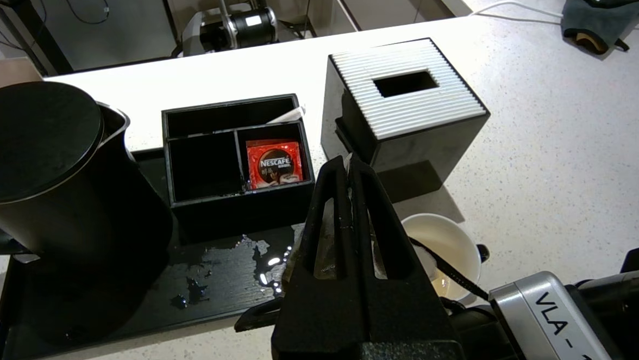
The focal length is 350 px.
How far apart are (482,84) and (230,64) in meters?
0.44

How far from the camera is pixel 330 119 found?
0.45m

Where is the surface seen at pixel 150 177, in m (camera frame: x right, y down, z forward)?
(-0.223, -0.003, 0.465)

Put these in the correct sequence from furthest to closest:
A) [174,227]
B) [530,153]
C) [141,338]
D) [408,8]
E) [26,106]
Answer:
[408,8]
[530,153]
[174,227]
[141,338]
[26,106]

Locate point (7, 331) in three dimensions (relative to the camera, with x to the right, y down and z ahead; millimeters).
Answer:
(-317, 154, 349)

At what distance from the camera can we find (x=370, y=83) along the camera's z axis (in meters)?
0.37

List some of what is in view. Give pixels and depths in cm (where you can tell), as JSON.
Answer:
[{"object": "cup", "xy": [446, 254]}, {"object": "kettle", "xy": [49, 168], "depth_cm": 25.5}, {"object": "tray", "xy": [103, 308], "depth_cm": 36.9}]

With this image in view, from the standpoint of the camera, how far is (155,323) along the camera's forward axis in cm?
36.6

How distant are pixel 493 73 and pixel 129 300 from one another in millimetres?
669

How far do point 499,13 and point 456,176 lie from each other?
1.465ft

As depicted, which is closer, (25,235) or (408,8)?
(25,235)

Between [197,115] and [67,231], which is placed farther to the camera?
[197,115]

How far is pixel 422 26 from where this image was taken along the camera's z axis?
701 millimetres

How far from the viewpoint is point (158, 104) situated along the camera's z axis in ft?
1.75

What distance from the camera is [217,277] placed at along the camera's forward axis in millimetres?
396

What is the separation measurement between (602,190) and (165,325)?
617 mm

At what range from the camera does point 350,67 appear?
38.5 cm

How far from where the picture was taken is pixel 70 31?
144.7cm
